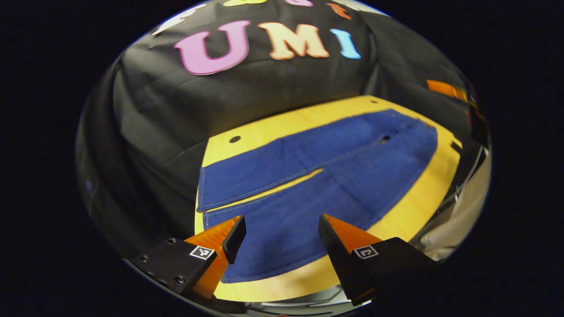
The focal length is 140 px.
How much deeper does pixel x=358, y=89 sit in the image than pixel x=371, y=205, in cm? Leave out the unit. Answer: 43.7
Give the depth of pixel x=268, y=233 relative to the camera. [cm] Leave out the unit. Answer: 18.1
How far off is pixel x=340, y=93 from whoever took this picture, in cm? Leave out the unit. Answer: 63.1
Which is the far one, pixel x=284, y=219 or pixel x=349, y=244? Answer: pixel x=284, y=219
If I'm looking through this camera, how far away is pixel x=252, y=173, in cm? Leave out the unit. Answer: 29.4
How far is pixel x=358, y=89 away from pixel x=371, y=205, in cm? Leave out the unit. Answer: 75.7
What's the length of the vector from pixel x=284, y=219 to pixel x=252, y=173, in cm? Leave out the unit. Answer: 13.6
